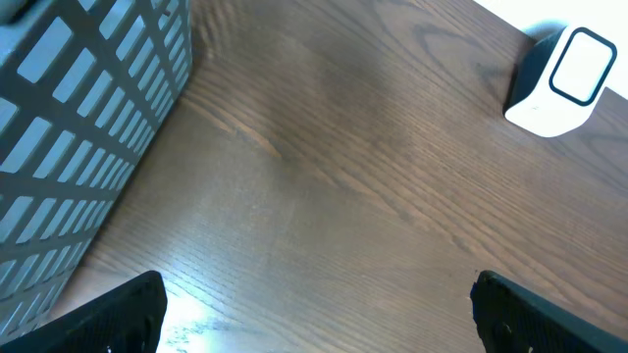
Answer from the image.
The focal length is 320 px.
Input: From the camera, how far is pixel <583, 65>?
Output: Estimated at 39.5 cm.
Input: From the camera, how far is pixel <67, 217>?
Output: Estimated at 20.6 cm.
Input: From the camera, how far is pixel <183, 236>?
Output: Estimated at 34.2 cm.
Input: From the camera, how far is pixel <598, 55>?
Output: Estimated at 39.5 cm.
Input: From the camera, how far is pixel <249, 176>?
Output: Estimated at 36.6 cm.
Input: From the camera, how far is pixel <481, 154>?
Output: Estimated at 43.7 cm.
